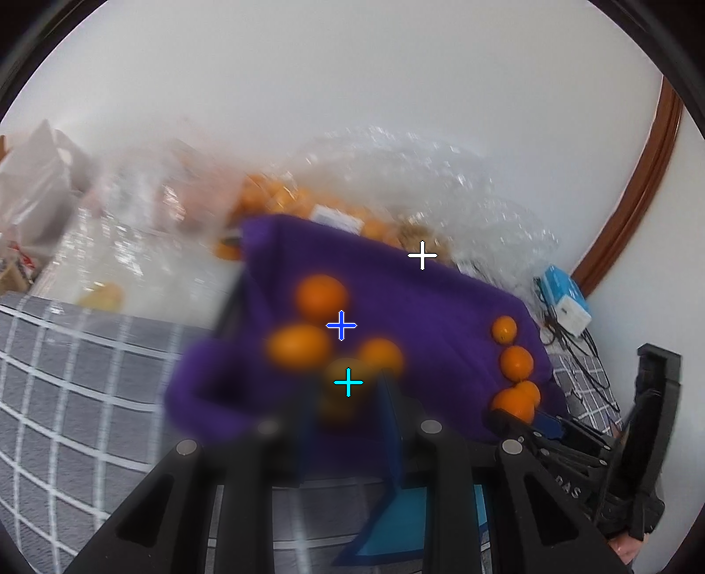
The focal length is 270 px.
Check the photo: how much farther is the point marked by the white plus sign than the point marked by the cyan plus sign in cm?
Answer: By about 20 cm.
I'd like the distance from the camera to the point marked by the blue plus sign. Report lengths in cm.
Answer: 22 cm or so.
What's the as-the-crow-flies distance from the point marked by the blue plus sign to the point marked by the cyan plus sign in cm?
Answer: The distance is about 11 cm.
